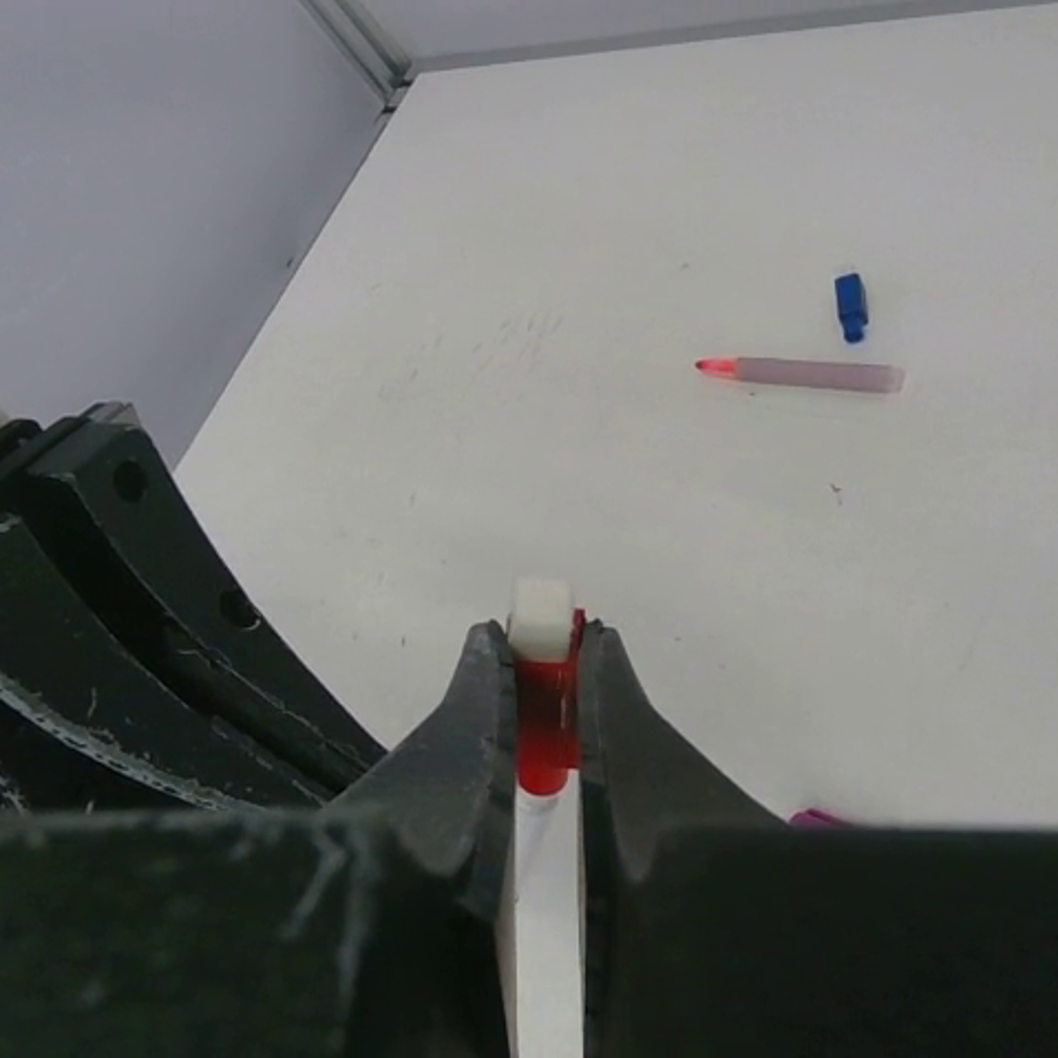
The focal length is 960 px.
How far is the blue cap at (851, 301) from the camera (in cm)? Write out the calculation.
Physical size ≈ 3.5 cm
Endpoints: (851, 272), (851, 343)
Size in the image = 343 − 272 = 71 px
Distance from the camera = focal length × physical size ÷ size in the image = 960 × 3.5 ÷ 71 = 47.3 cm
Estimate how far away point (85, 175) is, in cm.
68.7
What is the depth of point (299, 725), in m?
0.184
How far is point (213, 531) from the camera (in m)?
0.636
